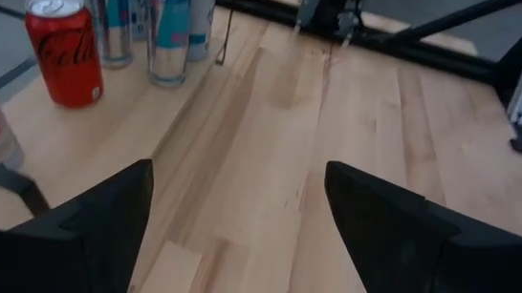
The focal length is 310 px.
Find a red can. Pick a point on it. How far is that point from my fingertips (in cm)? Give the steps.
Where the fingertips would meet: pixel (248, 178), depth ≈ 11.0 cm
Red can: pixel (58, 16), depth ≈ 29.9 cm
Ahead = object depth − fingertip depth = 29.9 − 11.0 = 18.9 cm
Right of the fingertips ≈ -16.7 cm
Down from the fingertips ≈ -12.4 cm
Straight-line distance = √(ahead² + right² + down²) = √(18.9² + (-16.7)² + (-12.4)²) = 28.1 cm
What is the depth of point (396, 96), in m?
0.563
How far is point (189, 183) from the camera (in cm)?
38.4
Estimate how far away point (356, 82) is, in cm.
57.6
